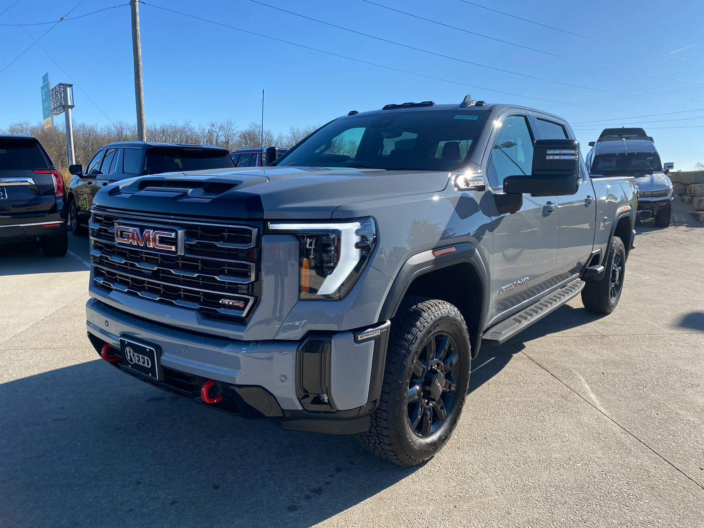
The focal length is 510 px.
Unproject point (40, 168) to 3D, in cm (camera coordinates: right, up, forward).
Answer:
(-441, 135, 726)

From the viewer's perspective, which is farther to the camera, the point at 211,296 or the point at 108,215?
the point at 108,215

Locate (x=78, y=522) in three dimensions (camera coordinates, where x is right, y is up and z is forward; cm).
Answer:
(-118, -111, 221)

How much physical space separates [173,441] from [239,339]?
1.15 m

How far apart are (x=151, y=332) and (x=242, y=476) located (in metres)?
0.86

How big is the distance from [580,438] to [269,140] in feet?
116

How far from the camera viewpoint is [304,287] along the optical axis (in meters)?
2.10

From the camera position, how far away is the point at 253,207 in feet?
6.83

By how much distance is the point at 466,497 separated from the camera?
2.45 m

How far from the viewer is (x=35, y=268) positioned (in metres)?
7.39

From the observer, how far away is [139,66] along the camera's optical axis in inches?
598

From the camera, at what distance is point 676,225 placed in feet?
50.3

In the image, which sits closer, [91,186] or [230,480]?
[230,480]

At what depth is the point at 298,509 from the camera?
2.34 m

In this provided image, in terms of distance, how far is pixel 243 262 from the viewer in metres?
2.10

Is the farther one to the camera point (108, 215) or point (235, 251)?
point (108, 215)

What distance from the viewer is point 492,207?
3037 millimetres

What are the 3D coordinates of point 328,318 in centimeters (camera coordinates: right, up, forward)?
(-9, -22, 208)

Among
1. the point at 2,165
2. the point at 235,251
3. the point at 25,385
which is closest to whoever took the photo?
the point at 235,251

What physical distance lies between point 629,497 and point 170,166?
7.12m

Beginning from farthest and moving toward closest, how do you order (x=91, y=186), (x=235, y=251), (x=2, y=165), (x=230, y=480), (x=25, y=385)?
(x=91, y=186)
(x=2, y=165)
(x=25, y=385)
(x=230, y=480)
(x=235, y=251)

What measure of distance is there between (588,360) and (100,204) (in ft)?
12.5

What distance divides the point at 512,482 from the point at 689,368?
2.44m
